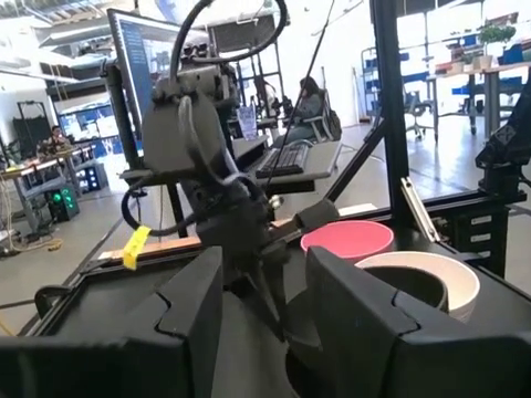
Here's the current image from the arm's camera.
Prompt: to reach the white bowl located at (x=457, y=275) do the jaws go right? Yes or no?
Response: yes

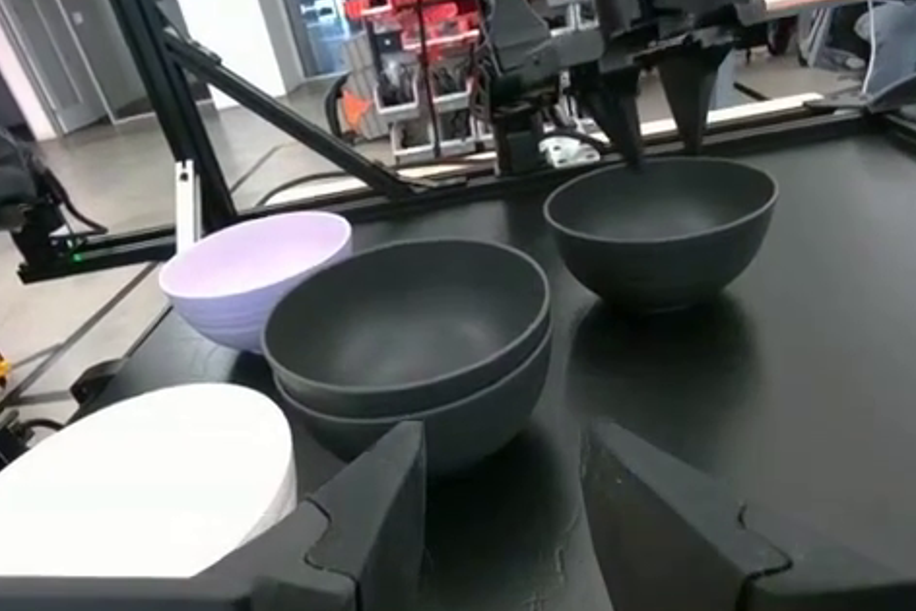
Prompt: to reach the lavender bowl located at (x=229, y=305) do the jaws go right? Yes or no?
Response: no

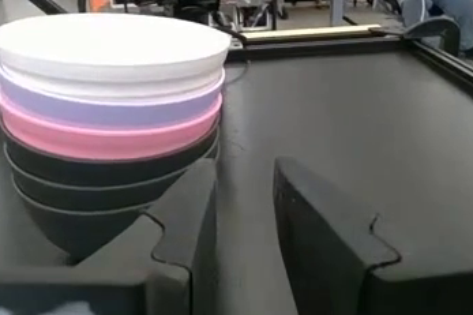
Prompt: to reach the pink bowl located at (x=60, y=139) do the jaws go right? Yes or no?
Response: no

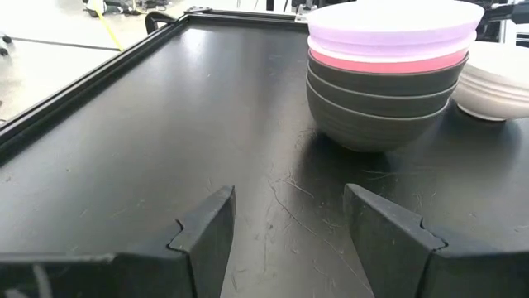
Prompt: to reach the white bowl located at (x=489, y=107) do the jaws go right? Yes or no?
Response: yes

